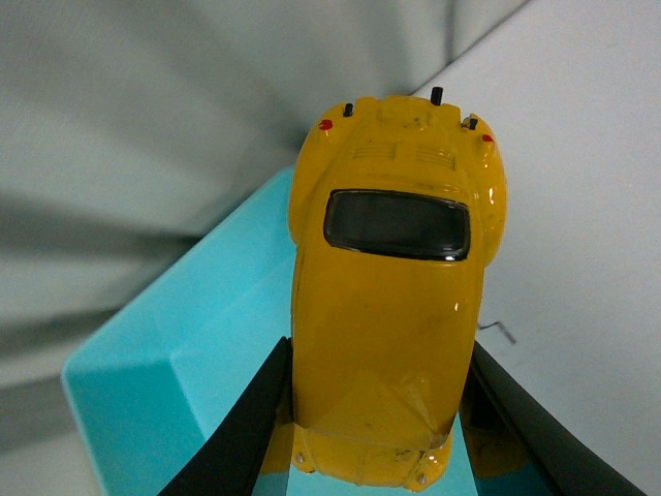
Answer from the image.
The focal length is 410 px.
[request] From the camera, how far is the toy near (392, 299)? Reply in plain English.
[reply] The toy near (392, 299) has a depth from the camera of 7.2 cm.
[request] In this picture, how far from the camera is point (192, 114)? Reply in plain English.
[reply] The distance between the camera and point (192, 114) comes out to 21.2 cm.
[request] Find the depth of point (411, 37). Reply in plain English.
[reply] By my estimate, point (411, 37) is 26.4 cm from the camera.
[request] What's the range from the camera to point (590, 204)? Reply in plain English.
[reply] The estimated depth of point (590, 204) from the camera is 28.7 cm.
